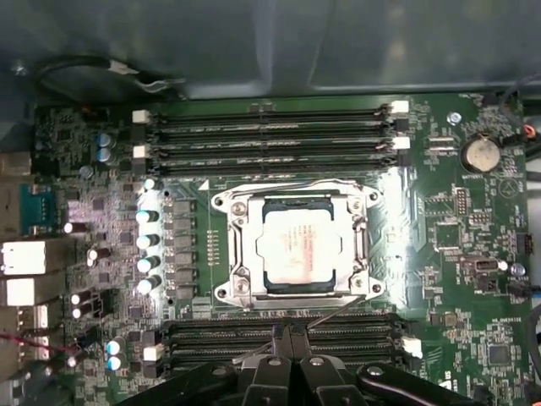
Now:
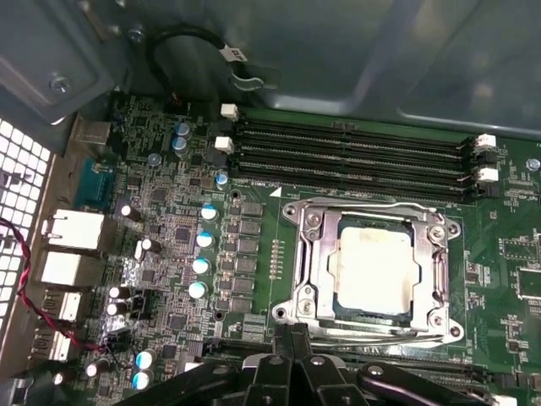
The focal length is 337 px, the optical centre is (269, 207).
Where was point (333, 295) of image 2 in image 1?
[263, 274]
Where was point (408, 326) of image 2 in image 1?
[332, 290]
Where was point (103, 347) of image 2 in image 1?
[75, 345]
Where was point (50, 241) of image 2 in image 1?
[5, 272]
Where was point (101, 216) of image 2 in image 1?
[43, 242]
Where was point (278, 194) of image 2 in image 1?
[206, 187]
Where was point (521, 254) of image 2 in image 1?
[440, 210]
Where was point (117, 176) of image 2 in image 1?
[56, 193]
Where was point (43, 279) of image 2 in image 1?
[8, 304]
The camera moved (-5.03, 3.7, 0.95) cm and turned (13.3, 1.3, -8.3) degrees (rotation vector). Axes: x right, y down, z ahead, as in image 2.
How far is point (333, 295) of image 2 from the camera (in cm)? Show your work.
In image 1: (263, 274)
Lens distortion: small
Corrected for the turn = (263, 274) rotated by (-13.3, -1.3, 8.3) degrees = (238, 358)
Shift in x = 238 - 333 = -95 px
Pixels from centre = 238 - 269 = -31 px
Depth = (focal length × move right - pixels from centre × move ahead) / shift = (337 × (-5.03) - (-31) × 0.95) / (-95) = (-1695.11 - (-29.45)) / (-95) = -1665.66 / (-95) = 17.5 cm
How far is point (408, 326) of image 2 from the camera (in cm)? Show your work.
In image 1: (332, 290)
Lens distortion: small
Corrected for the turn = (332, 290) rotated by (-13.3, -1.3, 8.3) degrees = (310, 388)
Shift in x = 310 - 408 = -98 px
Pixels from centre = 310 - 269 = 41 px
Depth = (focal length × move right - pixels from centre × move ahead) / shift = (337 × (-5.03) - 41 × 0.95) / (-98) = (-1695.11 - 38.95) / (-98) = -1734.06 / (-98) = 17.7 cm
